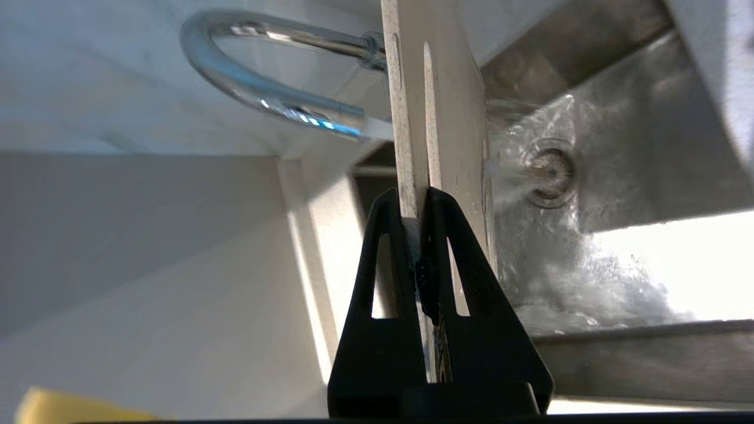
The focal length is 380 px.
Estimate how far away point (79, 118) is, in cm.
55.1
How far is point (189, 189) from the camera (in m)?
0.713
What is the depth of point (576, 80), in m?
0.535
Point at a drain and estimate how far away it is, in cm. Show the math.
Location: (548, 161)
Opposite edges: (546, 139), (553, 208)
Span in pixels = sqrt((553 - 546)^2 + (208 - 139)^2) = 69 px
Actual span ≈ 11.9 cm
Depth = focal length * actual span / span in pixels = 380 * 11.9 / 69 = 65.5 cm
